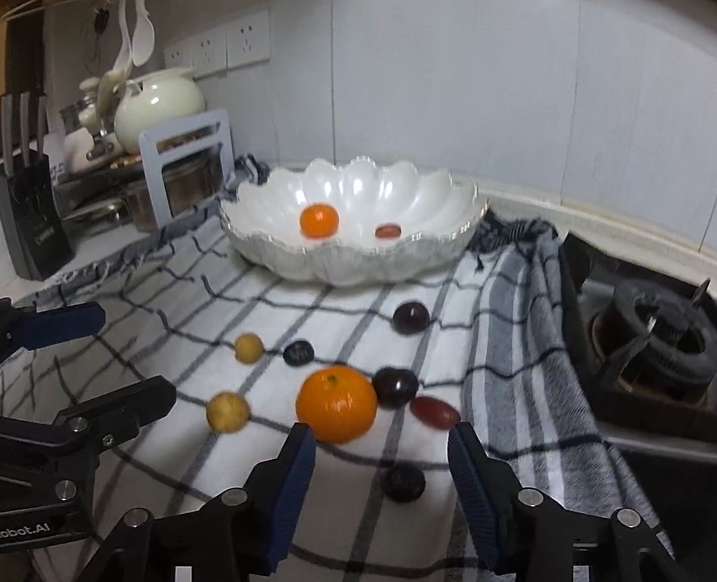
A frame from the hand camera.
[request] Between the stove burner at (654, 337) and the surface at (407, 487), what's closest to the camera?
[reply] the surface at (407, 487)
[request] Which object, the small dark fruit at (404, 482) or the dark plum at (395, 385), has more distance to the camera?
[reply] the dark plum
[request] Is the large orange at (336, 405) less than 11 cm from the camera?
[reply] no
